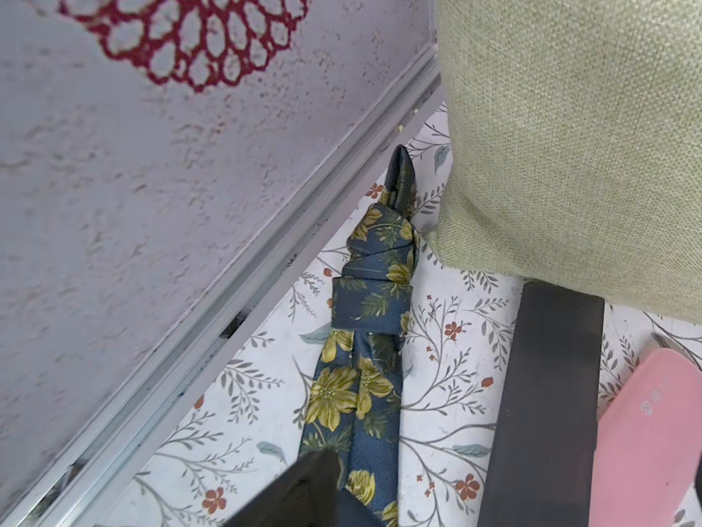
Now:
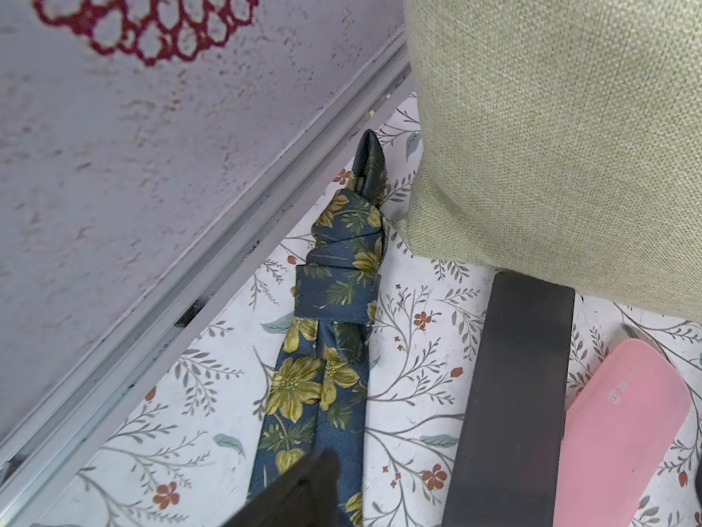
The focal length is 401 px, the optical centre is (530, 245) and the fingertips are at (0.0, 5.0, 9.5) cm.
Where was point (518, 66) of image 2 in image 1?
[550, 82]
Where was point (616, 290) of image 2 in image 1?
[647, 299]
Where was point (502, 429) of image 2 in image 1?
[532, 439]
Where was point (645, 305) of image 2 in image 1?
[676, 314]
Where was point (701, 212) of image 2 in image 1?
out of view
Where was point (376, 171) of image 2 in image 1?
[407, 185]
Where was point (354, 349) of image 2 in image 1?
[388, 359]
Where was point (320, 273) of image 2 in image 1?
[355, 285]
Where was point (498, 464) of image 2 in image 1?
[530, 474]
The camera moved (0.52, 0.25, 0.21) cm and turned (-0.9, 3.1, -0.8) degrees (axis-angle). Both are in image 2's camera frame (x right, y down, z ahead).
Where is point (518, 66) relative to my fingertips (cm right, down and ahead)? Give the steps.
Match in image 1: (550, 82)
Lens distortion: small
Without the rotation = (550, 82) rotated by (0.9, -3.1, 0.8) degrees = (531, 75)
Parallax in x = 531 - 518 = 13 px
Pixels from centre = 531 - 530 = 1 px
Depth = (focal length * move right - pixels from centre * move ahead) / parallax = (401 * 0.52 - 1 * 0.21) / 13 = (208.52 - 0.21) / 13 = 208.31 / 13 = 16.0 cm
Right of the camera ~ -0.5 cm
Down from the camera ~ -6.8 cm
From the fingertips = (right, down, depth) - fingertips = (-0.5, -6.8, 16.0) - (0.0, 5.0, 9.5) = (-0.5, -11.8, 6.5) cm
Between the fingers? no
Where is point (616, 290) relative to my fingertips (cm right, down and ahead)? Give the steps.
Match in image 1: (647, 299)
Lens distortion: small
Without the rotation = (647, 299) rotated by (0.9, -3.1, 0.8) degrees = (623, 293)
Parallax in x = 623 - 616 = 7 px, too small to triangulate
Depth by eye ~ 28.8 cm
Right of the camera ~ 6.2 cm
Down from the camera ~ 3.0 cm
From the fingertips = (right, down, depth) - fingertips = (6.2, 3.0, 28.8) - (0.0, 5.0, 9.5) = (6.2, -2.0, 19.3) cm
Between the fingers? no
